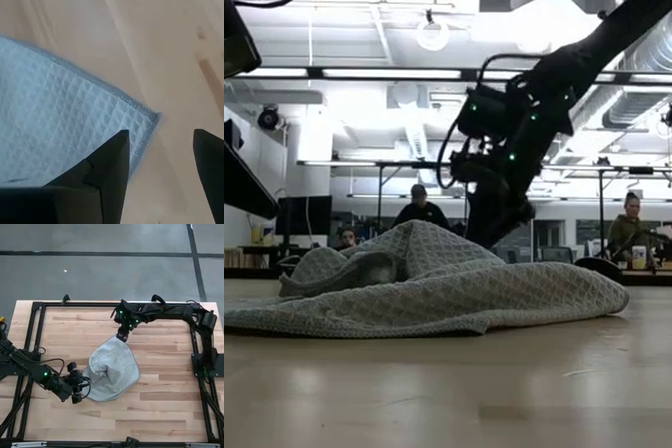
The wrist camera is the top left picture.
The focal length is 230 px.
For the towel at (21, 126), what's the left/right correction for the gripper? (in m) left by 0.099 m
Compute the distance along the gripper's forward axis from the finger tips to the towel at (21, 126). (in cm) approximately 5.3 cm
